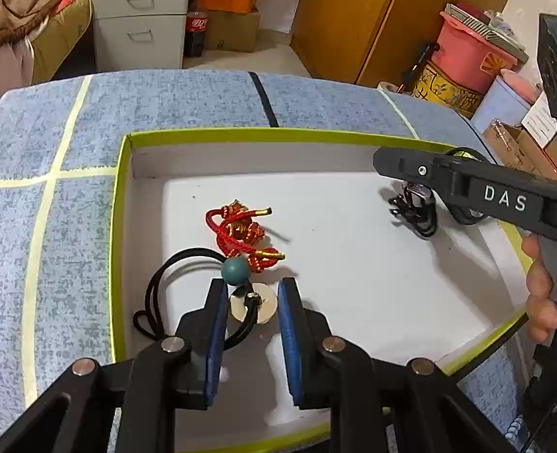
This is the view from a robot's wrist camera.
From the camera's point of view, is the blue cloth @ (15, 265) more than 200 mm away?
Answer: No.
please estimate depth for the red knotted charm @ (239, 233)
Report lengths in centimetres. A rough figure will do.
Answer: I'd estimate 15 cm.
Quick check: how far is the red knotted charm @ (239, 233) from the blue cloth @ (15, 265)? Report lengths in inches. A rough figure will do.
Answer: Best guess: 5 in.
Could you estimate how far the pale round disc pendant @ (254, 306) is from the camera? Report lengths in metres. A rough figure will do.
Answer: The depth is 0.12 m.
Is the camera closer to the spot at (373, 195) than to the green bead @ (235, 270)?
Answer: No.
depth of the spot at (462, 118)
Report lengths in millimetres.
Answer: 357 mm.
